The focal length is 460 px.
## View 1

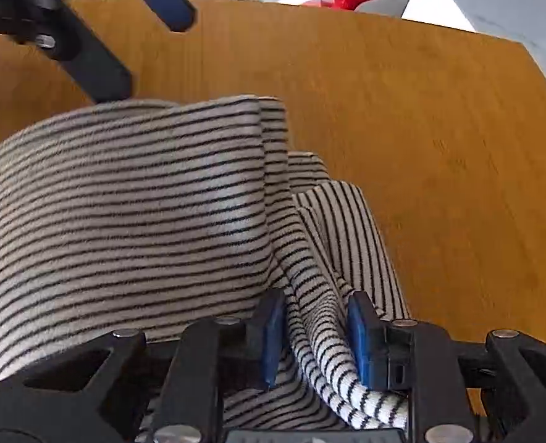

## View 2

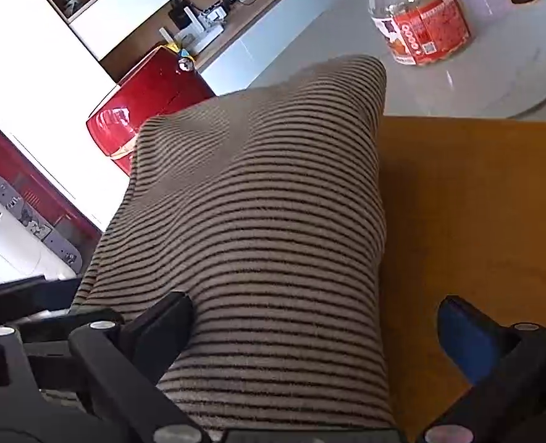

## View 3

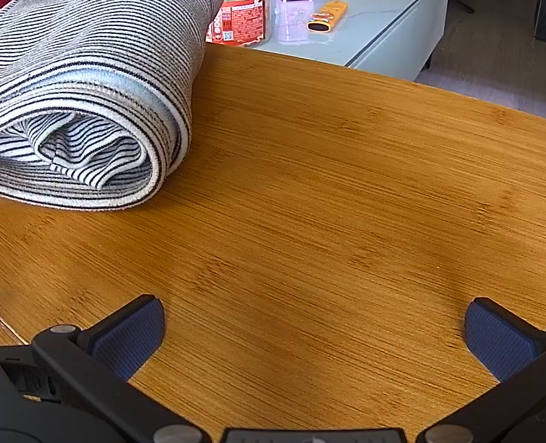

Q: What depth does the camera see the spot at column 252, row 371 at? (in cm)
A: 14.5 cm.
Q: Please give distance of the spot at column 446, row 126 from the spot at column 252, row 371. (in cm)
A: 18.0 cm.
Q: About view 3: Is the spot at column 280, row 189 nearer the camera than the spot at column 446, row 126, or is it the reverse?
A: The spot at column 280, row 189.
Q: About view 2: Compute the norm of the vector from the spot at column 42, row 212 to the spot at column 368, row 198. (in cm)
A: 198.1 cm.
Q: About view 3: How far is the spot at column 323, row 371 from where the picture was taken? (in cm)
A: 14.3 cm.
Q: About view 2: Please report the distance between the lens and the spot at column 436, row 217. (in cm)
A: 20.4 cm.
